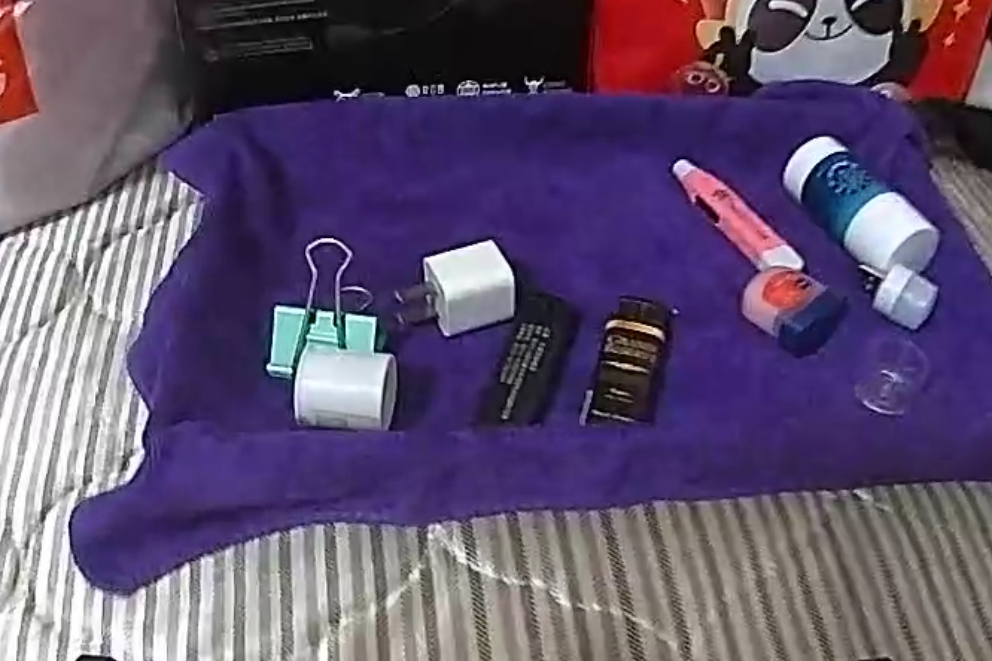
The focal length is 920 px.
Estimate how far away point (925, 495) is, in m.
0.318
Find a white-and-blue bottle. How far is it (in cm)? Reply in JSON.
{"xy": [860, 203], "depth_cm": 37.5}
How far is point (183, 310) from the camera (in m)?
0.329
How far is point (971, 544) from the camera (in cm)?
30.4
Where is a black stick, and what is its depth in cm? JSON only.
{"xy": [528, 362], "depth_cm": 33.9}
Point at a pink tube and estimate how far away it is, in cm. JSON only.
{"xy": [733, 210], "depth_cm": 40.0}
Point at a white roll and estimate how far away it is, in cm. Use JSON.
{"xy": [346, 392], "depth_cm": 31.3}
